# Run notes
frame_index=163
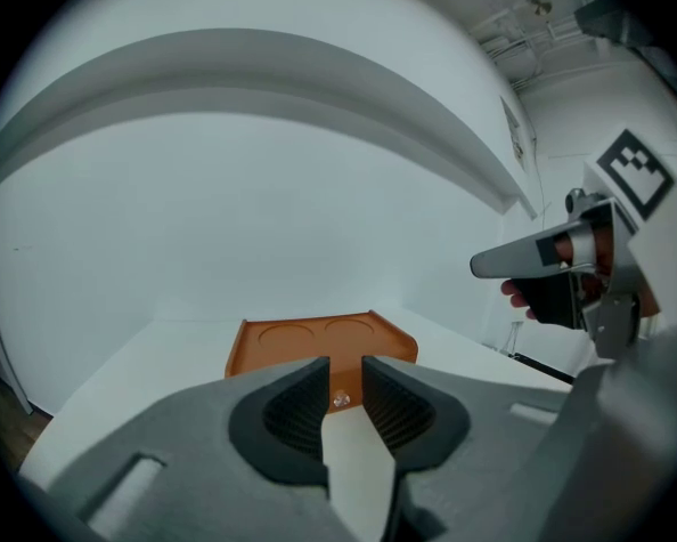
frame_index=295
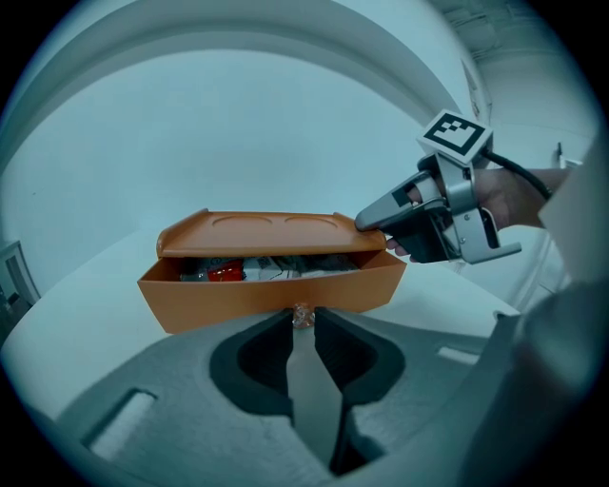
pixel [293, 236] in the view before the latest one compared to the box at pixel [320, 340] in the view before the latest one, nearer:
the box at pixel [320, 340] in the view before the latest one
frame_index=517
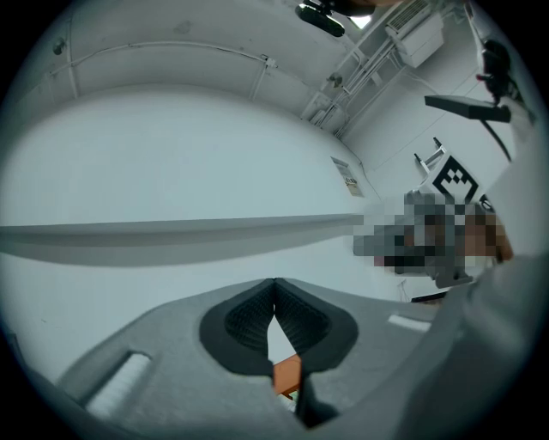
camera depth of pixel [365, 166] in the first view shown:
47.9 centimetres
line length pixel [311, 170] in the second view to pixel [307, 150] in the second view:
6.0 centimetres
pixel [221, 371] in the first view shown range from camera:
23.2 centimetres
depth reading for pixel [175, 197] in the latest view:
43.6 centimetres
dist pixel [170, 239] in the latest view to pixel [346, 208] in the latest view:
120.2 centimetres
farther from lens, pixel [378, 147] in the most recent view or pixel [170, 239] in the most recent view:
pixel [378, 147] in the most recent view
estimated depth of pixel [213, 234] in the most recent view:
60.8 centimetres
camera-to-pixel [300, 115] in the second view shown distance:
33.2 centimetres
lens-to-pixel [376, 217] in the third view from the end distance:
51.7 centimetres
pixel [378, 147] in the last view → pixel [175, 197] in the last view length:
248.6 centimetres
